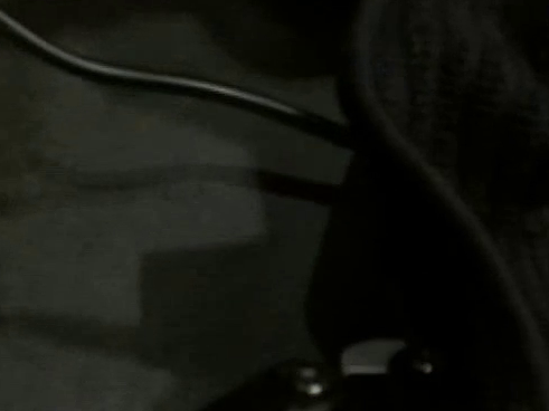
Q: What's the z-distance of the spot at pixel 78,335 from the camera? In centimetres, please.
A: 21.8 centimetres
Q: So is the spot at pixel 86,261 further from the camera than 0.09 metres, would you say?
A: yes
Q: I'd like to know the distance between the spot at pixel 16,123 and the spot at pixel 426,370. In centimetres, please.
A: 14.7 centimetres
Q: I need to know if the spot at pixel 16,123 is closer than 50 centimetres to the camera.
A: yes
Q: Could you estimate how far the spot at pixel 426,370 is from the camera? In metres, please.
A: 0.125 metres
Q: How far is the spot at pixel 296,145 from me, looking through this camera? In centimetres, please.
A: 21.1 centimetres
